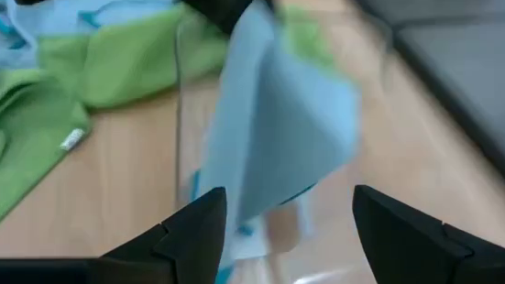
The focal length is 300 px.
> Tell me whether the white tag seen at (74,136) needs to go down or up in the image to reach the green cloth seen at (107,68).
Up.
> Which lateral direction increases the gripper's distance from the white tag seen at (74,136)?
Right.
> If the robot moves its gripper to the left, does the gripper head toward the green cloth seen at (107,68)?
Yep.
